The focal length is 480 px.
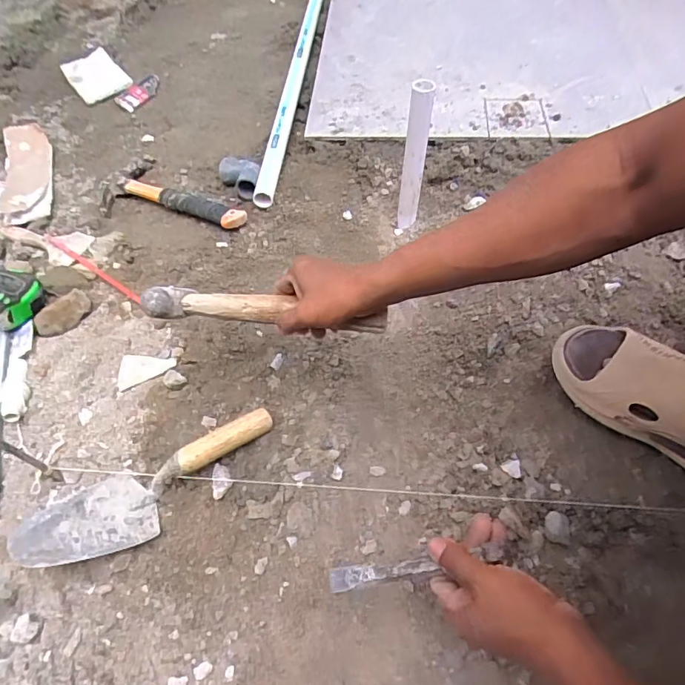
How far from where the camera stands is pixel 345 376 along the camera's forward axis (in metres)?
0.636

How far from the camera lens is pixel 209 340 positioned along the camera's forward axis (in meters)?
0.668

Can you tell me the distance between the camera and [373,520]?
558 mm

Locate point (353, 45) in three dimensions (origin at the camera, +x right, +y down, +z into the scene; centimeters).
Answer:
(2.2, -60.1, 96.1)

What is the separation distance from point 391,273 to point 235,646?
404mm

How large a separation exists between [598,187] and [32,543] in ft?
1.939

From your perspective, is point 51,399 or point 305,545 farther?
point 51,399

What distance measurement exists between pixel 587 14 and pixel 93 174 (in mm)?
1066

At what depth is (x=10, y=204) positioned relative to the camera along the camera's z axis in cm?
78.4

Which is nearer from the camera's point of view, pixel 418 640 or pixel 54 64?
pixel 418 640

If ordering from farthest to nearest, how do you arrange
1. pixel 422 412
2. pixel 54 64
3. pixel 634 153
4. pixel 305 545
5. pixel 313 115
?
pixel 54 64 > pixel 313 115 > pixel 422 412 > pixel 305 545 > pixel 634 153

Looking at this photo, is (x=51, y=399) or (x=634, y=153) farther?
(x=51, y=399)

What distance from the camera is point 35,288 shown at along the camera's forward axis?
0.676 metres

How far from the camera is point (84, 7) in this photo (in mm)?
1115

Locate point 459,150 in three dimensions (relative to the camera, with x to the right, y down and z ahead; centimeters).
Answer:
(19.8, -32.5, 80.7)

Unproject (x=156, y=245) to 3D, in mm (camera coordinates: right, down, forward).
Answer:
(-299, -157, 765)

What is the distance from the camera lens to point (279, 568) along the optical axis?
51.7 cm

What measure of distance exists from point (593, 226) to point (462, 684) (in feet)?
1.394

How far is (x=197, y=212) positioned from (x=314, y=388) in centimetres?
36.6

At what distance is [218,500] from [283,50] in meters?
0.996

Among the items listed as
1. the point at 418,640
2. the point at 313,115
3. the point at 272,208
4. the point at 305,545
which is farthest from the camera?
the point at 313,115

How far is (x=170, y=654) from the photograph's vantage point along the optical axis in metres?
0.475

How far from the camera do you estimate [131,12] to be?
111.2cm
